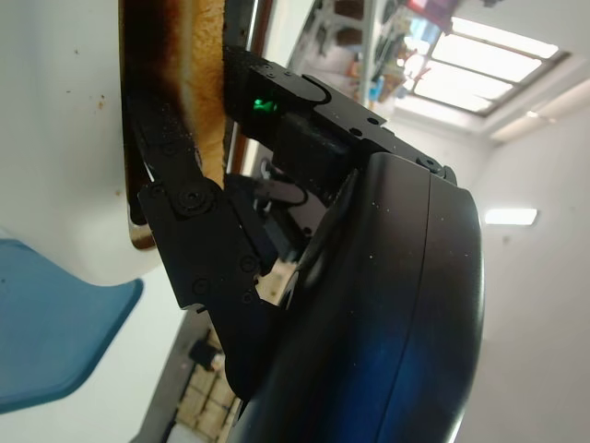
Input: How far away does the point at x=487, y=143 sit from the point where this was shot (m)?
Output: 3.827 m
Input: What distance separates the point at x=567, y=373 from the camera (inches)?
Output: 69.6 in
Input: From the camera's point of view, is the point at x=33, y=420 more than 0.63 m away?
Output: nope
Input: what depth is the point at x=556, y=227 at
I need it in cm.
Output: 235.2 cm
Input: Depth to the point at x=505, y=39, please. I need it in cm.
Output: 273.8 cm
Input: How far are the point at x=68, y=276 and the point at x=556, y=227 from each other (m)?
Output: 3.283 m
